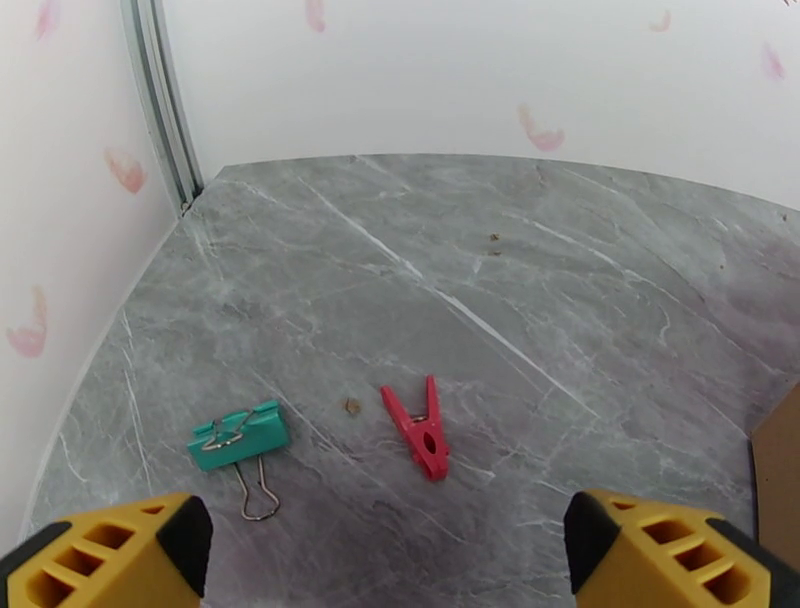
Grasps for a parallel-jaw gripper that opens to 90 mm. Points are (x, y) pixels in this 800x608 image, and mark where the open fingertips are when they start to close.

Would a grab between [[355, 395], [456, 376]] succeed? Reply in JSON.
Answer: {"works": true}

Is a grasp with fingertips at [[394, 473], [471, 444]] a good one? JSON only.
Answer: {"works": true}

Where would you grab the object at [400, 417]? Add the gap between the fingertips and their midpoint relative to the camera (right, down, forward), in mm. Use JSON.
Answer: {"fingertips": [[376, 440], [461, 418]], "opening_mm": 44, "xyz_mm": [14, 57, 203]}

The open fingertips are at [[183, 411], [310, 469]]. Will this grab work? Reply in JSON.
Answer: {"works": false, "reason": "slips"}

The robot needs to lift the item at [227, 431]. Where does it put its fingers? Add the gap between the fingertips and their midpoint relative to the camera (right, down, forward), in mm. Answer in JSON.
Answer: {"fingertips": [[187, 439], [302, 435]], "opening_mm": 65, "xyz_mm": [-76, 64, 200]}

